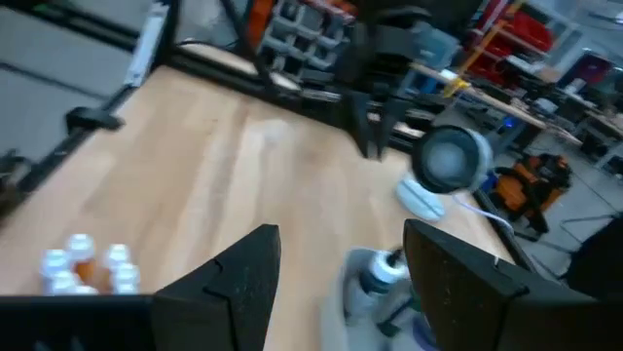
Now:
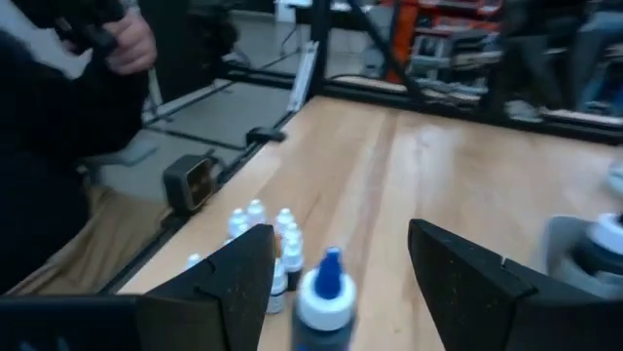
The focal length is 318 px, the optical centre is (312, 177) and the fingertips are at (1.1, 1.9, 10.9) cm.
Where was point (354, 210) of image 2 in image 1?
[198, 223]
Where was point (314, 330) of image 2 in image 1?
out of view
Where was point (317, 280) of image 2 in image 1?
out of view
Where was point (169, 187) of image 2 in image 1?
out of view
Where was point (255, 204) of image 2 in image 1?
[80, 238]
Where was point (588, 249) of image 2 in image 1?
[367, 276]
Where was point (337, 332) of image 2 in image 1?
out of view
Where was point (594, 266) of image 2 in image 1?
[369, 287]
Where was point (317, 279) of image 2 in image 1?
out of view
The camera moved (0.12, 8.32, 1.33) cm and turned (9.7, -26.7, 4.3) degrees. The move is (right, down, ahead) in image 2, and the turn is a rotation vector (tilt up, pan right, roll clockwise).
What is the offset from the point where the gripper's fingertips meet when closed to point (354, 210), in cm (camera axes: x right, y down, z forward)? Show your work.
In image 1: (198, 223)
Lens distortion: small
Corrected for the turn = (198, 223) rotated by (-9.7, 26.7, -4.3) degrees = (355, 280)
Parallax in y = 280 - 210 = 70 px
Pixels from centre = 280 - 177 = 103 px
Depth = (focal length * move down - pixels from centre * move ahead) / parallax = (318 * 8.32 - 103 * 1.33) / 70 = (2645.76 - 136.99) / 70 = 2508.77 / 70 = 35.8 cm
Right of the camera = (x - centre x) * depth / focal length = (354 - 312) * 35.8 / 318 = 4.7 cm
Down from the camera = (y - centre y) * depth / focal length = (210 - 177) * 35.8 / 318 = 3.7 cm
From the fingertips = (right, down, depth) - fingertips = (4.7, 3.7, 35.8) - (1.1, 1.9, 10.9) = (3.6, 1.8, 24.9) cm
Between the fingers? no
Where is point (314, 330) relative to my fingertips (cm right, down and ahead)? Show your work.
In image 1: out of view, so can't triangulate
Depth ≈ 15.2 cm
Right of the camera = (x - centre x) * depth / focal length = (314 - 312) * 15.2 / 318 = 0.1 cm
Down from the camera = (y - centre y) * depth / focal length = (330 - 177) * 15.2 / 318 = 7.3 cm
From the fingertips = (right, down, depth) - fingertips = (0.1, 7.3, 15.2) - (1.1, 1.9, 10.9) = (-1.0, 5.4, 4.3) cm
Between the fingers? no
